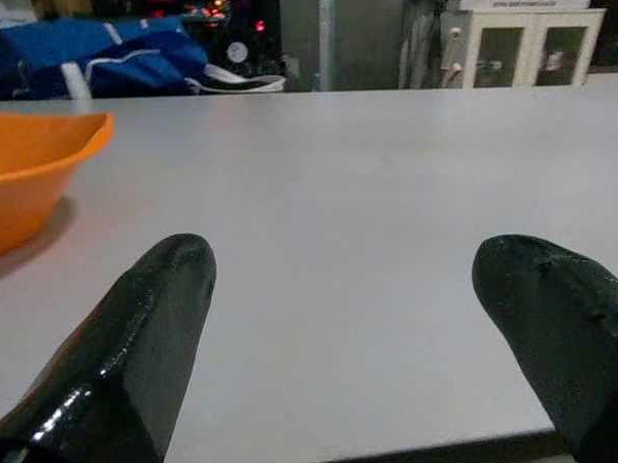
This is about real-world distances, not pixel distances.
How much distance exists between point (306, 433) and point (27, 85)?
0.831m

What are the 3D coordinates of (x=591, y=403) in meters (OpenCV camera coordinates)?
(0.045, 0.027, 0.066)

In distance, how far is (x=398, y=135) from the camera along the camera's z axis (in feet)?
1.563

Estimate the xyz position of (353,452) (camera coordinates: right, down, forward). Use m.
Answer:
(0.014, 0.071, 0.135)

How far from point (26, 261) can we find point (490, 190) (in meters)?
0.318

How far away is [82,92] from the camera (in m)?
0.711

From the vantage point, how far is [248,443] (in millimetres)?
138

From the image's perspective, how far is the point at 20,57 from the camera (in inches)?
27.43

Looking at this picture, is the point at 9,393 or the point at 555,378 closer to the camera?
the point at 555,378

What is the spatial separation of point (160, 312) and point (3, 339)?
16.3 centimetres

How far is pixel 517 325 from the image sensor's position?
8.8cm

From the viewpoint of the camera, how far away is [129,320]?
65 millimetres

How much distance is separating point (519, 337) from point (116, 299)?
0.079 metres

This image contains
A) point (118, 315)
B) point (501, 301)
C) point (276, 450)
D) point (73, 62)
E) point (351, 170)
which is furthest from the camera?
point (73, 62)

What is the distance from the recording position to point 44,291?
21.6 cm

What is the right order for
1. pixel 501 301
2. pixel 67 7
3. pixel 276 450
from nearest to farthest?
1. pixel 501 301
2. pixel 276 450
3. pixel 67 7

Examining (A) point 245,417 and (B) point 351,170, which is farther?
(B) point 351,170

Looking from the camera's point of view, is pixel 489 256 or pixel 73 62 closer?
pixel 489 256

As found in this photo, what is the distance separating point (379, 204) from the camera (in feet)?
1.004

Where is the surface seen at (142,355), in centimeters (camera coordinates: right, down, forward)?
(-2.5, 1.9, 6.4)

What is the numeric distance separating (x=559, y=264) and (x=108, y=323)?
0.077m

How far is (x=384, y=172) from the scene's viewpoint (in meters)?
0.367

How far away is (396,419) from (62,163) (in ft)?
0.653
